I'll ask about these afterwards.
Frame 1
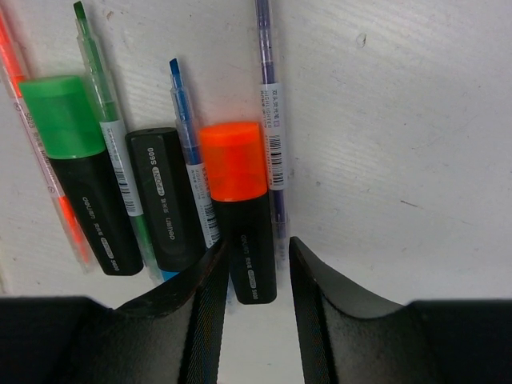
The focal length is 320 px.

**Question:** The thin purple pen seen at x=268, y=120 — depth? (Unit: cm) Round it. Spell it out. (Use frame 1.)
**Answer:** thirteen centimetres

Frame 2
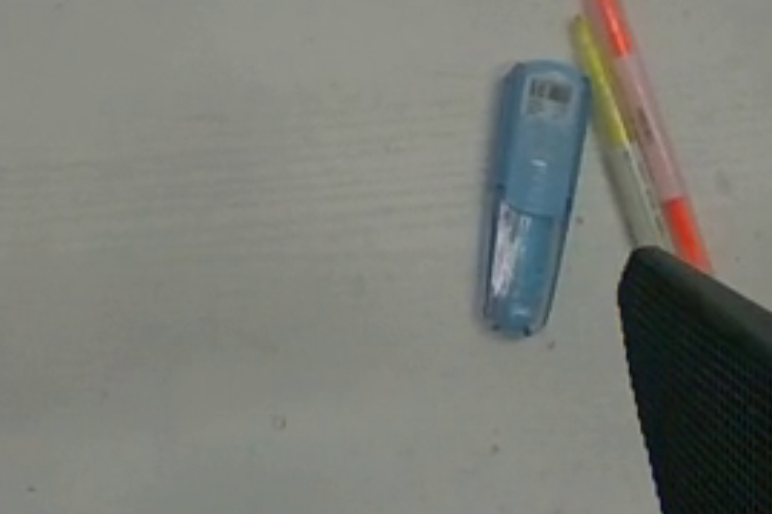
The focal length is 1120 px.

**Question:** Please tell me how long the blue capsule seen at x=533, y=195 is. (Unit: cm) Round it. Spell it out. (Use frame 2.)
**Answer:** eight centimetres

